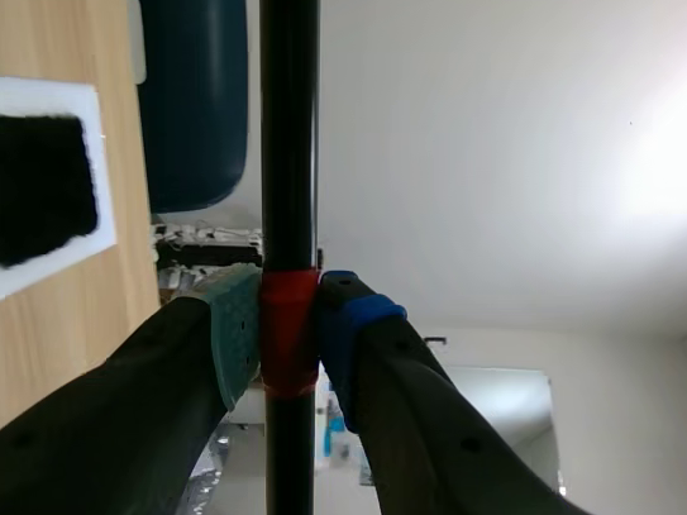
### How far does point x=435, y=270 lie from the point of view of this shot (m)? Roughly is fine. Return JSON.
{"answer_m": 2.2}

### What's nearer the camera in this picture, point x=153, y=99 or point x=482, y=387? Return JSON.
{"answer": "point x=153, y=99"}

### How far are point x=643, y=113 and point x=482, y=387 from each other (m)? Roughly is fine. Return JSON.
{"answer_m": 1.6}

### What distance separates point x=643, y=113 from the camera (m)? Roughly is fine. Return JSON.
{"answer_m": 1.5}

